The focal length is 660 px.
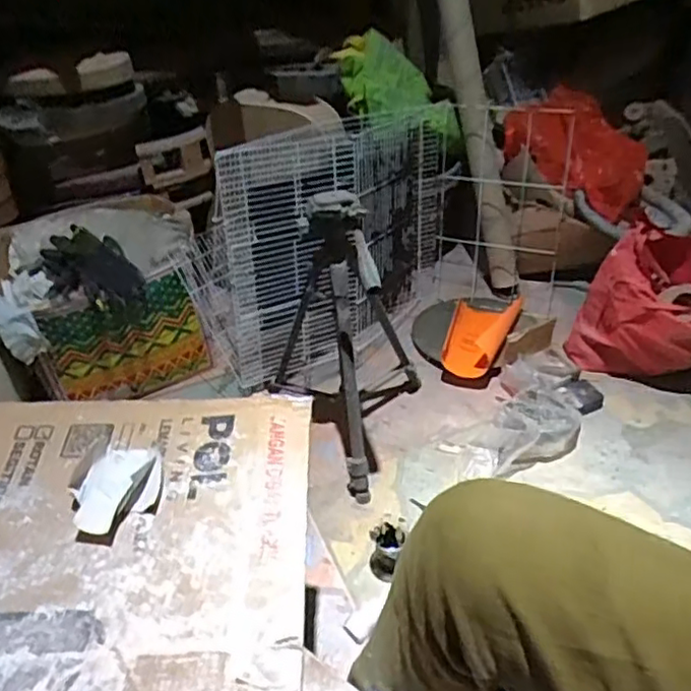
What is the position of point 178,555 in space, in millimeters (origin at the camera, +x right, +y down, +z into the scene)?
(-168, 211, 668)

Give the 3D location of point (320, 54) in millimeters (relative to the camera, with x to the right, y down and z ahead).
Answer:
(-60, -707, 1612)

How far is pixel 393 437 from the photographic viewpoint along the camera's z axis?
132.6 cm

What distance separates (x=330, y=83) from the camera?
1.65 m

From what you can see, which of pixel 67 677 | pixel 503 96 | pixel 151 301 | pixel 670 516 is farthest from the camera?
pixel 503 96

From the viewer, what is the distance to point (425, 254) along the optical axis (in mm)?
1581

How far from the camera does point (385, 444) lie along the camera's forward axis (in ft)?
4.32

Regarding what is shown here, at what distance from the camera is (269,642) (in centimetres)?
59.7

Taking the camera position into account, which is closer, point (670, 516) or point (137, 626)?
point (137, 626)

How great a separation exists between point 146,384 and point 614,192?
1.17 metres

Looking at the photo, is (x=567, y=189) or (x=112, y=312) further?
(x=567, y=189)

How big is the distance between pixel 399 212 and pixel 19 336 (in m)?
0.79

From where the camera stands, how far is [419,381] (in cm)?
143.0

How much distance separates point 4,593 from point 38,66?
1.11 metres

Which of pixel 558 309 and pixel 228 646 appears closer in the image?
pixel 228 646

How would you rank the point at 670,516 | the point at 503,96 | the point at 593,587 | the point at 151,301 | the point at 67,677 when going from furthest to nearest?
the point at 503,96 > the point at 151,301 > the point at 670,516 > the point at 67,677 > the point at 593,587

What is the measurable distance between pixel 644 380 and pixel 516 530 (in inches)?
42.43

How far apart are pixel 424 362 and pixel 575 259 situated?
0.45m

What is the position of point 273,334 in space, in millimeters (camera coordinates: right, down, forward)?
(-141, -21, 1303)

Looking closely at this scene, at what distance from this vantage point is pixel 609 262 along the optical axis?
1.32 meters

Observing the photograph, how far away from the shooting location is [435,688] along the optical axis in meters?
0.51

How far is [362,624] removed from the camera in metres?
1.04

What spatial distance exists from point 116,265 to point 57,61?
47.7 centimetres
